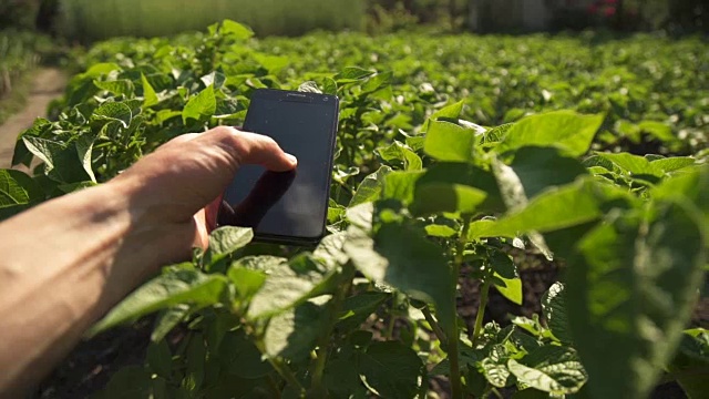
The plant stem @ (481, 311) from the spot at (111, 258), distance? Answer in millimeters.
334 millimeters
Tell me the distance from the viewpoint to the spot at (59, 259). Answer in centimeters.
59.4 centimeters
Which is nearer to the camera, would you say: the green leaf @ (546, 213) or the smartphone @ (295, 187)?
The green leaf
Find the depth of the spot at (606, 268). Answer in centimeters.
50.3 centimeters
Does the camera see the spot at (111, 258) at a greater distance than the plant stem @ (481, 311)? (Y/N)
N
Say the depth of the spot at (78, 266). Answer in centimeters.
60.0 centimeters
